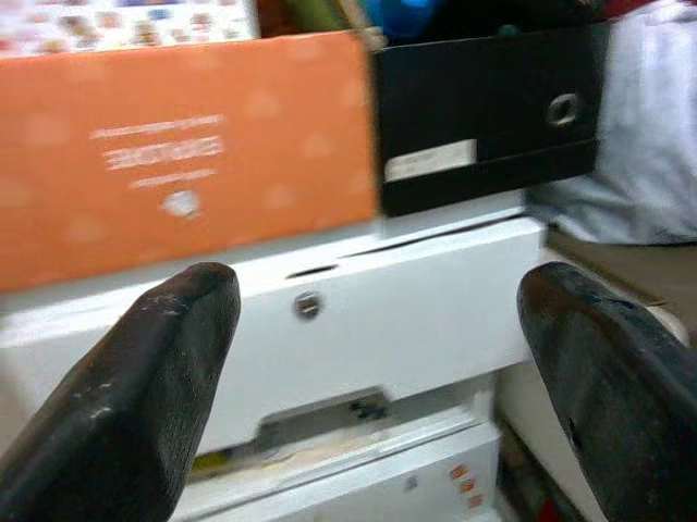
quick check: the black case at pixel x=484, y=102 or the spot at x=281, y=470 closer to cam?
The black case at pixel x=484, y=102.

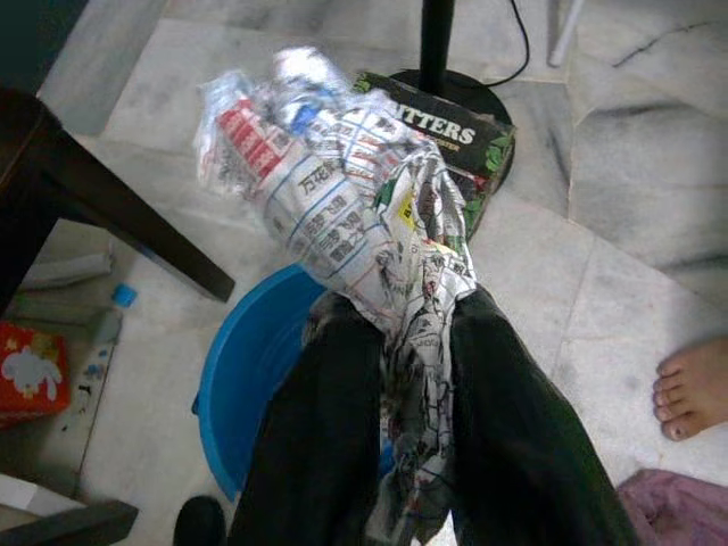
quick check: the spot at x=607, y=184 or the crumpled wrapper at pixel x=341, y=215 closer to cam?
The crumpled wrapper at pixel x=341, y=215.

